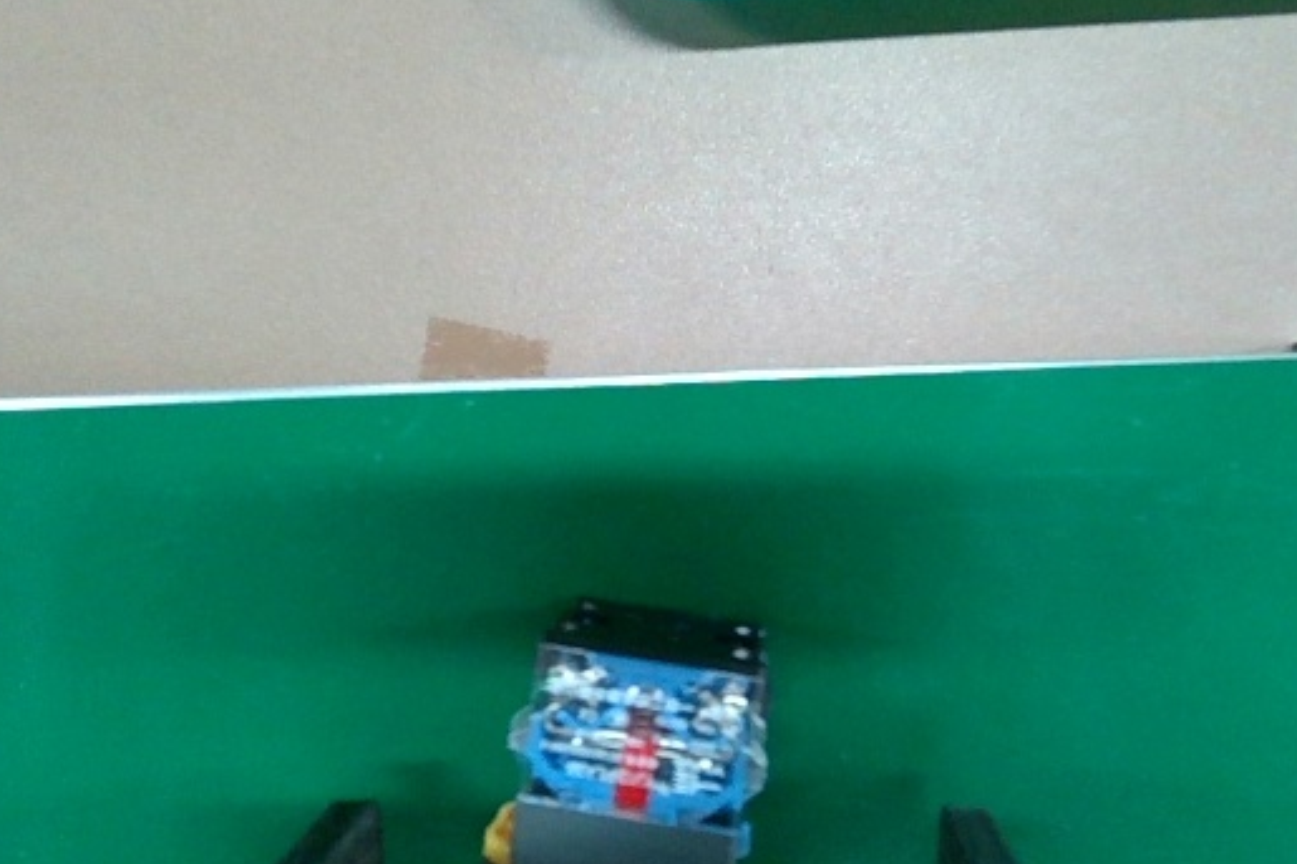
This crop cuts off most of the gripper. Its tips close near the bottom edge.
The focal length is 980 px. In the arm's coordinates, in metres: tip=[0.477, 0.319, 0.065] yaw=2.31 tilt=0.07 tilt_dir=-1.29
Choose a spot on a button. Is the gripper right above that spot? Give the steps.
Button: pixel (635, 782)
Going straight down, the gripper lands at: (670, 834)
Error right in the picture ≈ -0.002 m
Error up in the picture ≈ 0.020 m
Picture right, in the arm's axes = (cos(yaw), sin(yaw)) = (cos(2.31), sin(2.31)) = (-0.674, 0.739)
Picture up, in the arm's axes = (-sin(yaw), cos(yaw)) = (-0.739, -0.674)
Move = error right * picture right + error up * picture up = -0.002 * (-0.674, 0.739) + 0.020 * (-0.739, -0.674) = (-0.013, -0.015) m
Goal = tip + move = (0.477, 0.319) + (-0.013, -0.015) = (0.464, 0.304) m
Distance to move = sqrt((-0.013)^2 + (-0.015)^2) = 0.01985 m
Lined up (within 0.02 m)? 0.01985 < 0.02, so yes
